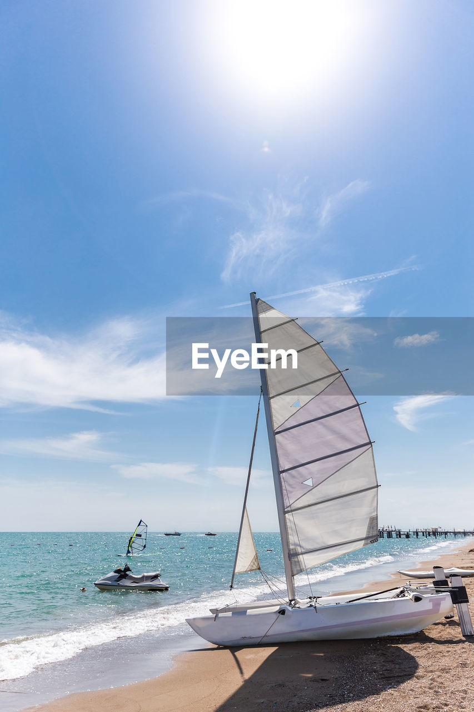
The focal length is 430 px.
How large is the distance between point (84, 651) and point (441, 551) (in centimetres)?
5587

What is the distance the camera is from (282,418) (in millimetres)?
13102

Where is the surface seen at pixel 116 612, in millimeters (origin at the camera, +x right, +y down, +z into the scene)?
(-5934, 12678, 21453)

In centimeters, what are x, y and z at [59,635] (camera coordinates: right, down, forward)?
(-677, 1067, 1658)

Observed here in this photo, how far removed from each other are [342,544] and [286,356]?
233 inches

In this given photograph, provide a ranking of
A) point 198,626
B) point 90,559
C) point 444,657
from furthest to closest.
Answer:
1. point 90,559
2. point 198,626
3. point 444,657

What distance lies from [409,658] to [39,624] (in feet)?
53.9

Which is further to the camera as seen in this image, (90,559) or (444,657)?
(90,559)

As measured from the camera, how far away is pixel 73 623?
19.3 meters

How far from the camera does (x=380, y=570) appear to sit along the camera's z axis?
36438 mm

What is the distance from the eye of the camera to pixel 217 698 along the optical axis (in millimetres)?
9117

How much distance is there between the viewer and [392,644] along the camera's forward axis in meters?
11.2

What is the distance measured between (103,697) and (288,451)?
7.36m

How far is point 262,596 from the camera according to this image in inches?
956

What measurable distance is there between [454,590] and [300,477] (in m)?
4.84

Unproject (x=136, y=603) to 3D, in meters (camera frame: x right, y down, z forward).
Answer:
(-5.47, 13.53, 23.72)

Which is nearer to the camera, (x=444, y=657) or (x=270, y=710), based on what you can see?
(x=270, y=710)

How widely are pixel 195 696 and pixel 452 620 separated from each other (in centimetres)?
817

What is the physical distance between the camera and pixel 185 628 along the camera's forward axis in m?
17.3

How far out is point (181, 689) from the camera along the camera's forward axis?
998cm

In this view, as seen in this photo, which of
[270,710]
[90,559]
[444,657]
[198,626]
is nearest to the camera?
[270,710]

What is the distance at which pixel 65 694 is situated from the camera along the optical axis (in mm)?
10055
